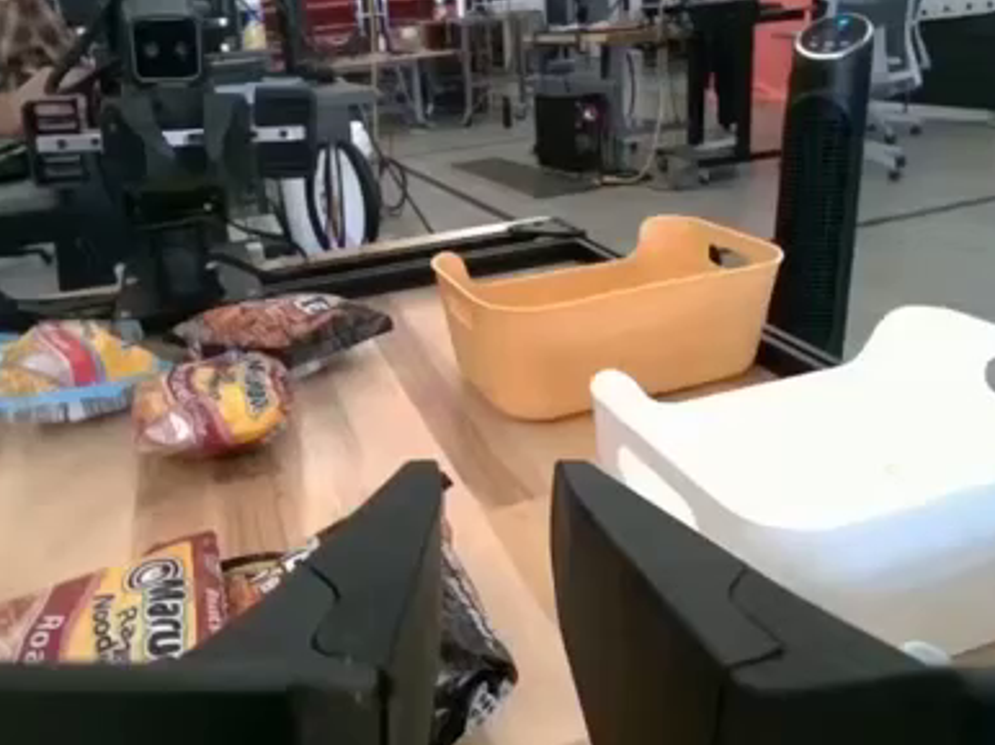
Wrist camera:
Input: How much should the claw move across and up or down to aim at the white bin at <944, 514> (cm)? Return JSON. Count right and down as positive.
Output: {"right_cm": 16.6, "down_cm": 9.2}
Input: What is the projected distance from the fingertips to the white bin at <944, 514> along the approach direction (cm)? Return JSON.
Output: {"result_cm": 14.6}
